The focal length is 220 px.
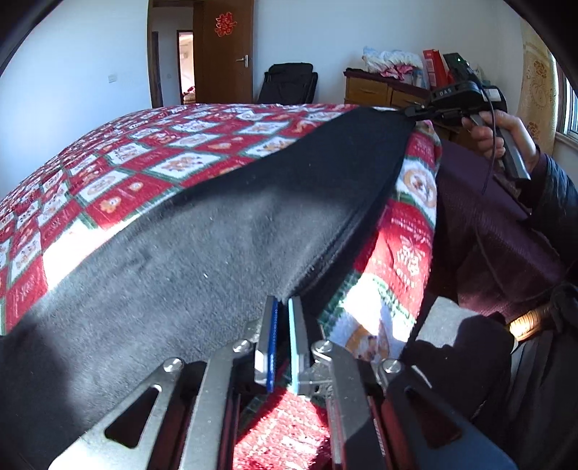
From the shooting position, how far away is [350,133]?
25.5 cm

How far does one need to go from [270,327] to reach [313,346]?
0.071ft

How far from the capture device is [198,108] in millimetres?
703

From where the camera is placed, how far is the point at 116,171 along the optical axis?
27.5 centimetres

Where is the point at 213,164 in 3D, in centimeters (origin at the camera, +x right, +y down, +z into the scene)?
(-8.9, -10.6, 26.3)

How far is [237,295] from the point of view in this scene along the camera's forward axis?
0.127 metres

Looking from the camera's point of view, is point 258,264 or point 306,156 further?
point 306,156

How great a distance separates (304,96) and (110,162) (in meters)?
1.977

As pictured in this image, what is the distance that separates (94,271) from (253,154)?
237mm

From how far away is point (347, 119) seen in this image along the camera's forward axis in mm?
288

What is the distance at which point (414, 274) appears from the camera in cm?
16.3

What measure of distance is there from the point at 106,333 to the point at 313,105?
683 mm

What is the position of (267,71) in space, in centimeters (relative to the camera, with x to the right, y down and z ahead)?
(-15.4, -189.3, 184.4)

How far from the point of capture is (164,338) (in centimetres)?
10.2

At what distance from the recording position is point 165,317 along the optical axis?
4.39 inches

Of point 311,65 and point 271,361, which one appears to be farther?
point 311,65

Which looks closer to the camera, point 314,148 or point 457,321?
point 457,321

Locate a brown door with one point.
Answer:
(224,54)
